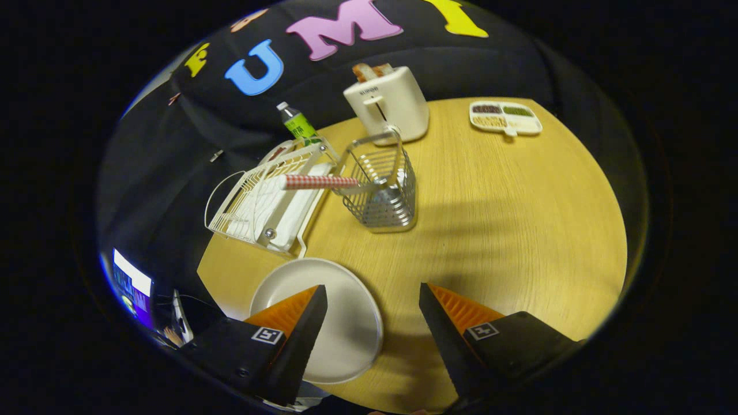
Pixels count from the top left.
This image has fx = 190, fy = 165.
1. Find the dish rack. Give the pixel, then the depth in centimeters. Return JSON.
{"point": [260, 202], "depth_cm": 49.7}
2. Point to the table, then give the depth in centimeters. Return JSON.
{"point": [519, 230], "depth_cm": 17.2}
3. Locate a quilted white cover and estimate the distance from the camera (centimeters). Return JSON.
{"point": null, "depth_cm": null}
